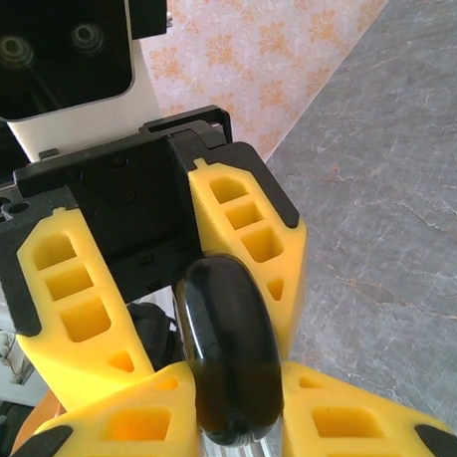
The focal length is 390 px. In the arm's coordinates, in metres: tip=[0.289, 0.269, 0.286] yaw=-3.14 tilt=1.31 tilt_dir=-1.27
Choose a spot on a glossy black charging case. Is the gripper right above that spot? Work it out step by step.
Glossy black charging case: at (228, 358)
Going straight down, the gripper lands at: (243, 382)
Gap right in the image ≈ 0.011 m (measured in the arm's xy plane; from this camera angle, the point appears left of the landing spot)
Gap up in the image ≈ -0.002 m
Image right, in the arm's axes = (cos(yaw), sin(yaw)) = (cos(-3.14), sin(-3.14)) = (-1.000, -0.002)
Image up, in the arm's axes = (-sin(yaw), cos(yaw)) = (0.002, -1.000)
Move = gap right × image right + gap up × image up = 0.011 × (-1.000, -0.002) + (-0.002) × (0.002, -1.000) = (-0.011, 0.002) m
Goal = tip + move = (0.289, 0.269) + (-0.011, 0.002) = (0.278, 0.271) m
Distance to move = √((-0.011)² + 0.002²) = 0.011 m
Lined up (within 0.02 m)? 0.011 < 0.02, so yes
